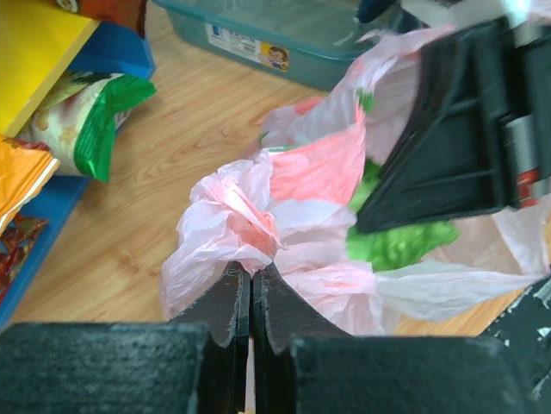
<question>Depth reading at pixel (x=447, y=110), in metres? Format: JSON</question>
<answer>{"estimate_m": 0.203}</answer>
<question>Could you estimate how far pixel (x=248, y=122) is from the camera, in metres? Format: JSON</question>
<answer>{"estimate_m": 0.504}</answer>
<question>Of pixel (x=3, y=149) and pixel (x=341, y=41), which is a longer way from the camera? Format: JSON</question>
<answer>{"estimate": "pixel (x=341, y=41)"}</answer>
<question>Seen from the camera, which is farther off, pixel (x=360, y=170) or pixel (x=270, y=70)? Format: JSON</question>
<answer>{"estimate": "pixel (x=270, y=70)"}</answer>
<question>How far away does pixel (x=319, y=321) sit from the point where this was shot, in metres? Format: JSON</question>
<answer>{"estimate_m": 0.080}</answer>
